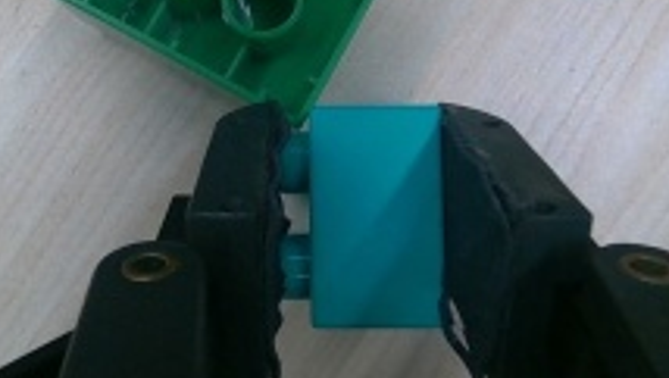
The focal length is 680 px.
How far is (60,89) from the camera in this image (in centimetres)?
12.8

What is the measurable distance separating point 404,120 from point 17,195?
3.07 inches

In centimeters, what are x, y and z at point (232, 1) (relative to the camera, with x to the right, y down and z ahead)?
(-1.7, -3.1, 11.1)

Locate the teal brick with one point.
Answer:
(376, 217)

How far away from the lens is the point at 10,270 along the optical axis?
12.7 cm

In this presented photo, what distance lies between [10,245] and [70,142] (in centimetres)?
2.2

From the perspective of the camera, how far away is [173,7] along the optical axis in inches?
4.46

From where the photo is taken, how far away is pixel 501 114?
13.2 centimetres

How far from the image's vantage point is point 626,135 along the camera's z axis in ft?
0.434

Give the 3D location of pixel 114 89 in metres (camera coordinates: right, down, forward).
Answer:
(-0.043, -0.019, 0.129)

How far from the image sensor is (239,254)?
7.7cm

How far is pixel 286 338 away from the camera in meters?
0.129

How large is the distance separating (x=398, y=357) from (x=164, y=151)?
59 millimetres

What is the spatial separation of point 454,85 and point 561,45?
0.073ft

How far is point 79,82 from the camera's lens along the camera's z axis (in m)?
0.129
